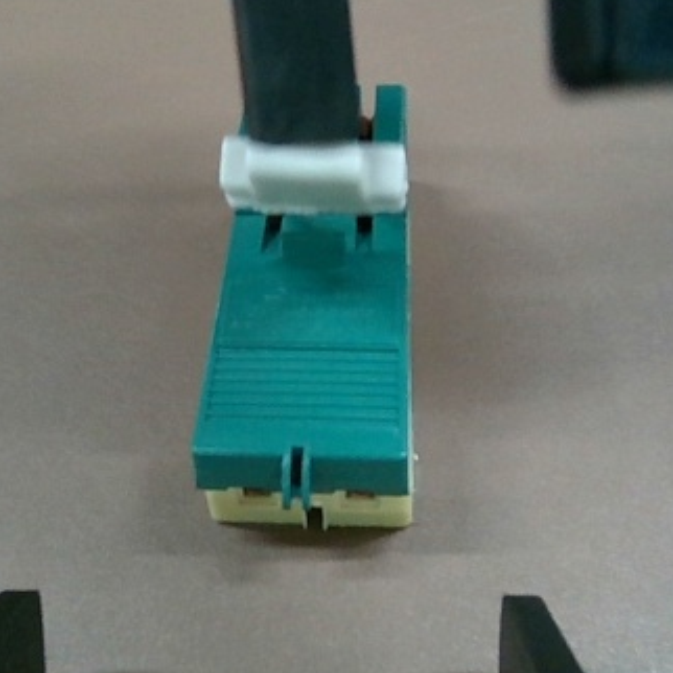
the load switch seen at (308, 375) distance from fingertips: 2 inches
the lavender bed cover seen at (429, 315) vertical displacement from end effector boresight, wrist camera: no lavender bed cover visible
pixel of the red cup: red cup not found
